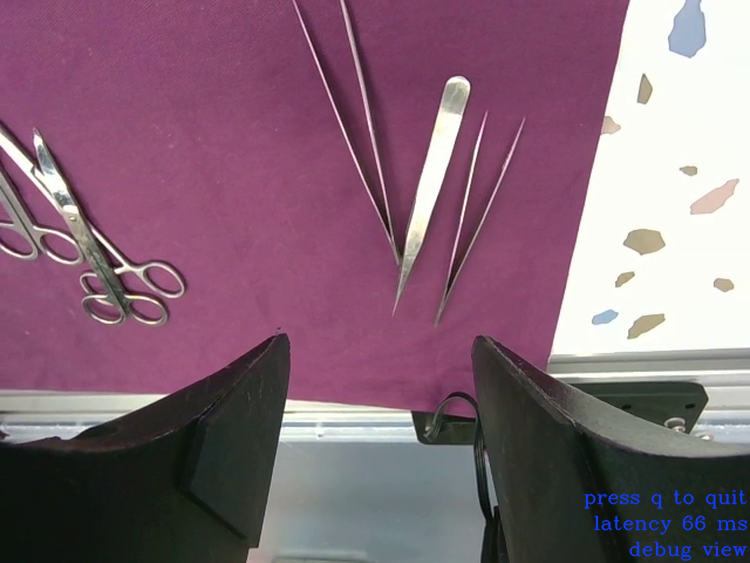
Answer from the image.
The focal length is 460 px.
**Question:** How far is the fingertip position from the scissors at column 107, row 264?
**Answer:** Roughly 204 millimetres.

